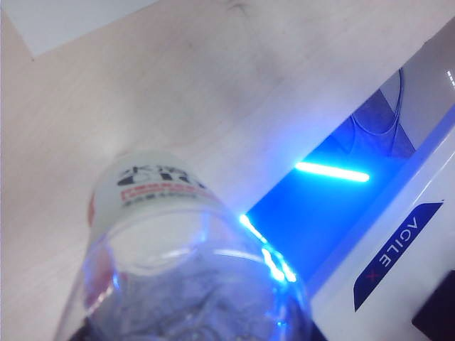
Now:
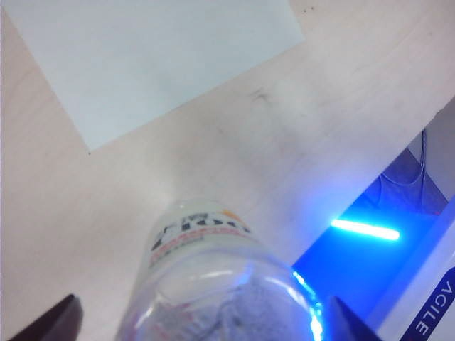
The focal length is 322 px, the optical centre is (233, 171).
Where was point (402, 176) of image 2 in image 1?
[376, 125]
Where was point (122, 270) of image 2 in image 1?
[78, 196]
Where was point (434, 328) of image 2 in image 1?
[396, 260]
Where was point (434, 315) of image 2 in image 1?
[397, 249]
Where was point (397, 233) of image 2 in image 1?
[366, 175]
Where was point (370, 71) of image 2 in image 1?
out of view
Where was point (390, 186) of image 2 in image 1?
[363, 135]
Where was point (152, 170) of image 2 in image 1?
[109, 85]
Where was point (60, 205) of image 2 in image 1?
[0, 120]
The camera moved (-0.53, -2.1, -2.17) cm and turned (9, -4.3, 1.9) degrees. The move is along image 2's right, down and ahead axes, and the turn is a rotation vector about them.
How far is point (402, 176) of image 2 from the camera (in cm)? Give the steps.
In image 1: (376, 125)
Lens distortion: small
Without the rotation = (376, 125) rotated by (-9, 4.3, -1.9) degrees = (403, 170)
Disparity in y = 170 - 176 = -6 px, too small to triangulate
Depth ~ 111.6 cm
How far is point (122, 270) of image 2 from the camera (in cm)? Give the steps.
In image 1: (78, 196)
Lens distortion: small
Without the rotation = (78, 196) rotated by (-9, 4.3, -1.9) degrees = (105, 251)
Disparity in y = 251 - 270 = -19 px
Pixels from centre = 251 - 171 = 80 px
Depth = (focal length * move down - pixels from centre * move ahead) / disparity = (322 * (-2.1) - 80 * (-2.17)) / (-19) = (-676.2 - (-173.6)) / (-19) = -502.6 / (-19) = 26.5 cm
